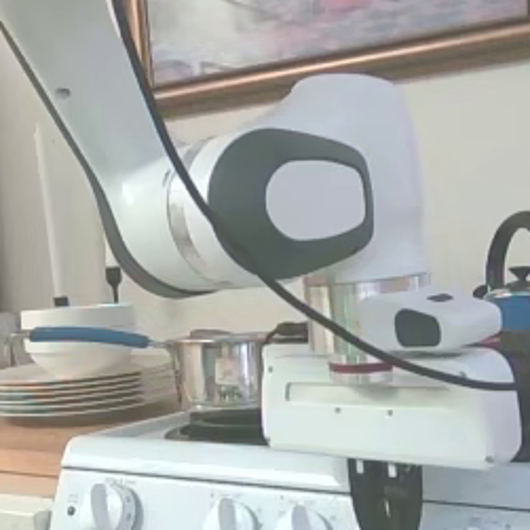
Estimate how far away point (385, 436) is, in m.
0.564
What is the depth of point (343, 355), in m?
0.561
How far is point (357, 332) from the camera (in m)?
0.535
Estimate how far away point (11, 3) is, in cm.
46.1
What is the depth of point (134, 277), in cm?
56.5
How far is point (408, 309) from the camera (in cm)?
51.9
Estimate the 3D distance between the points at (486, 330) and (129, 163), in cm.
25.2
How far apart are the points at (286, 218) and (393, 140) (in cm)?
10.9
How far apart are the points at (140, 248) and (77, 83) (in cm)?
10.4
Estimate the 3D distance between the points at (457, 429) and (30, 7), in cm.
34.9
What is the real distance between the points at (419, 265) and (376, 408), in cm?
10.0
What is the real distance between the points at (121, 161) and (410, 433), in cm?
25.7
